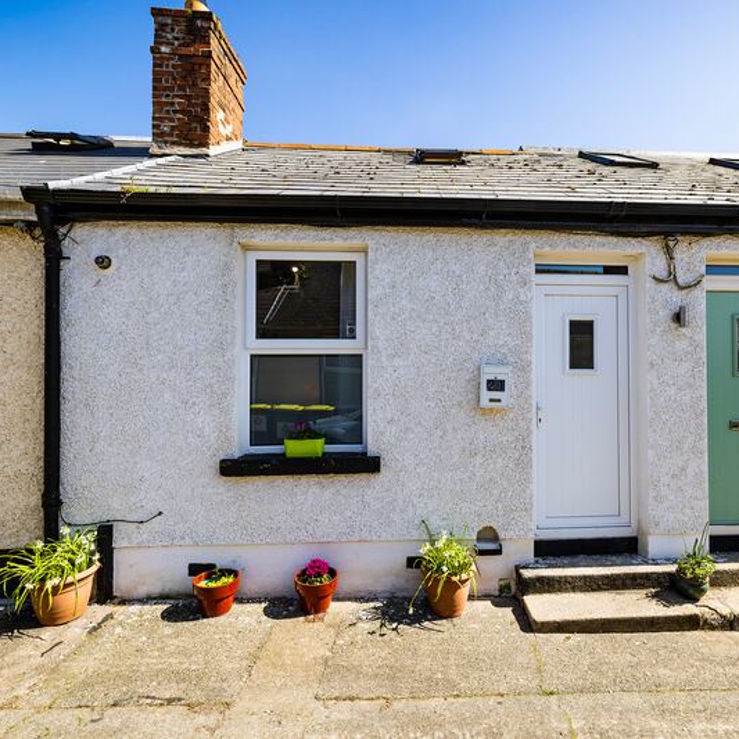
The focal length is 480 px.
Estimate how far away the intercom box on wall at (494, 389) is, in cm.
406.6
